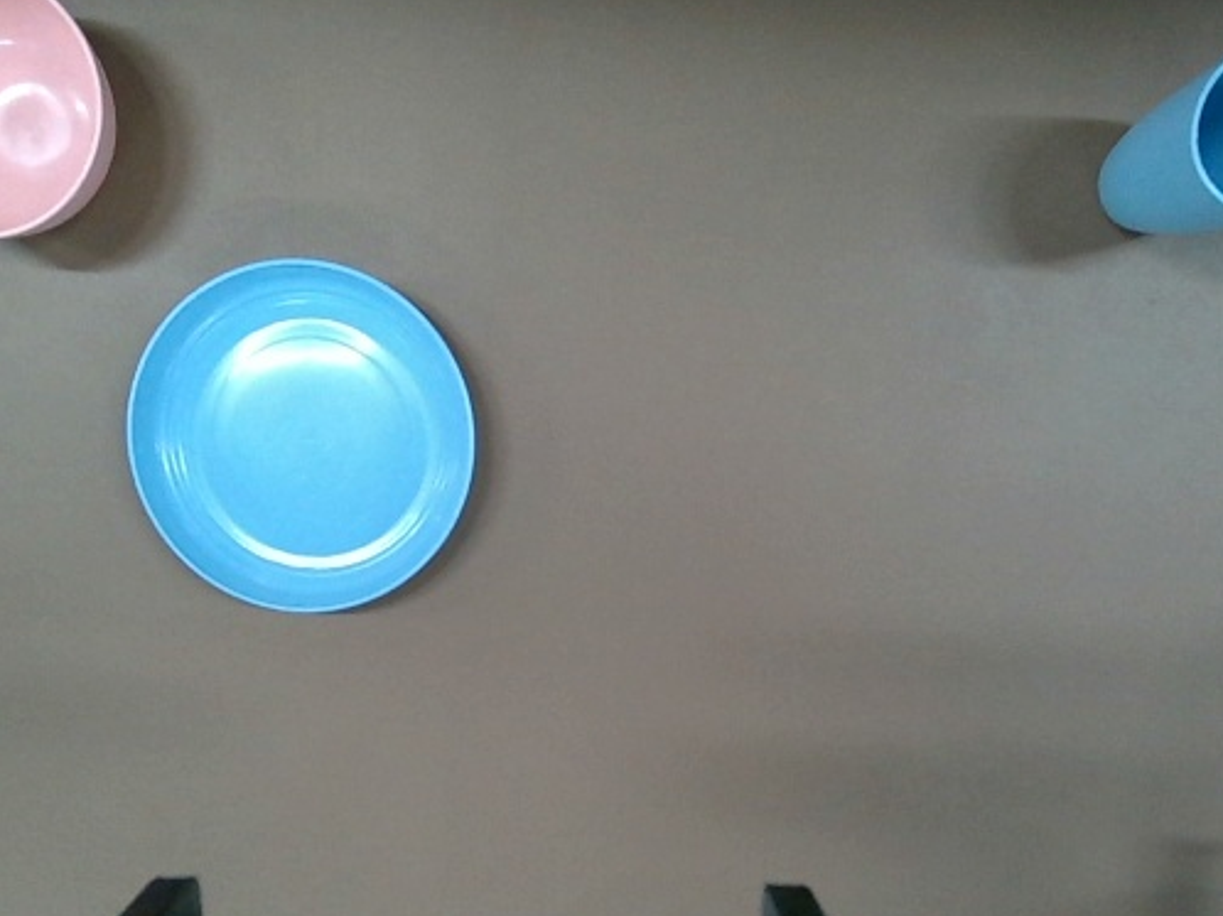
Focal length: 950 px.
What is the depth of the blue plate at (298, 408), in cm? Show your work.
Real size ≈ 19.6 cm
Opposite edges: (300, 261), (300, 610)
Apparent size = 610 − 261 = 349 px
Depth = focal length × real size / apparent size = 950 × 19.6 / 349 = 53.4 cm
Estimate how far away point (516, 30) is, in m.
0.516
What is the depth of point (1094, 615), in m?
0.550
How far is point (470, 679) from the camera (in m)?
0.572
